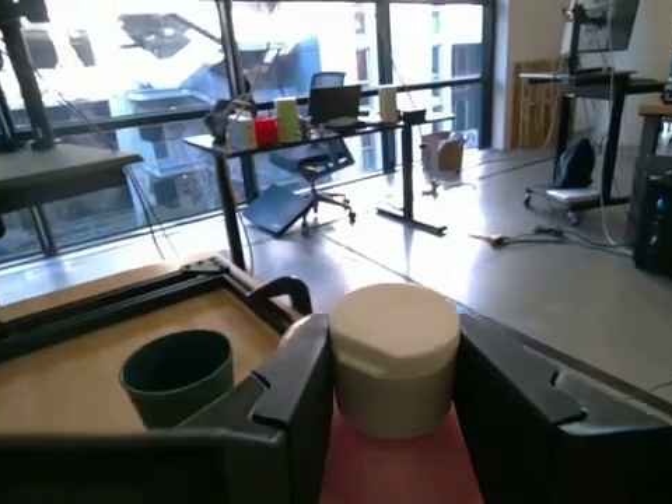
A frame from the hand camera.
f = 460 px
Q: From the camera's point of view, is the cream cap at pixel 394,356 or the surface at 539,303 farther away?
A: surface at 539,303
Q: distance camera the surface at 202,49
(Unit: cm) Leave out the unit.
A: 343
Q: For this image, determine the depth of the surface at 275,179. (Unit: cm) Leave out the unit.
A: 383
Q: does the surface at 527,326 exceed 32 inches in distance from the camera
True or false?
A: true
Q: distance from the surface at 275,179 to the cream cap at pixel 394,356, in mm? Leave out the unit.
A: 3830
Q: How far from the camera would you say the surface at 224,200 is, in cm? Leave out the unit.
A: 252
